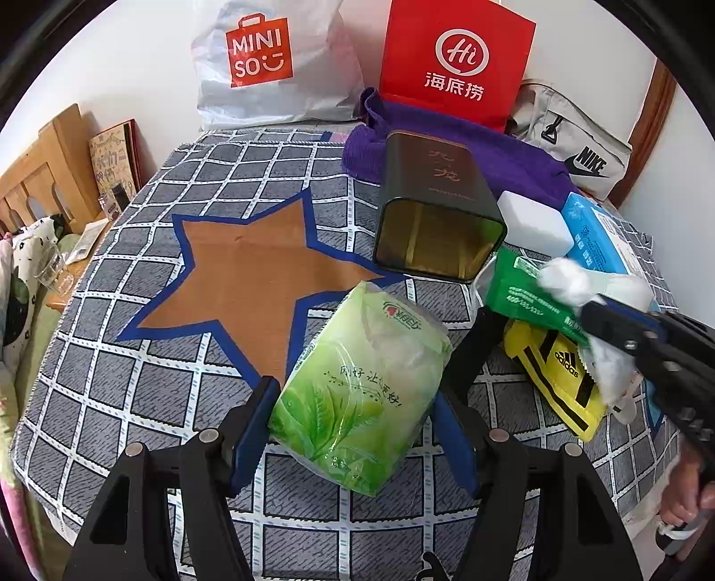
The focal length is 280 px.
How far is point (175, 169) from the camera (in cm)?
23.9
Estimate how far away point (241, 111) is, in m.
0.29
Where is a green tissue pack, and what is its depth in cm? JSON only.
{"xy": [362, 380], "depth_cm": 10.0}
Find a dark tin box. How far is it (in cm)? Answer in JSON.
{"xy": [438, 210], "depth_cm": 14.4}
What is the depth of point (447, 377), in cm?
14.4
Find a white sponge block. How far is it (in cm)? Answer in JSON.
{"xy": [534, 221], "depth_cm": 20.8}
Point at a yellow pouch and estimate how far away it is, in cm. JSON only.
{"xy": [559, 371], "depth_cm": 14.2}
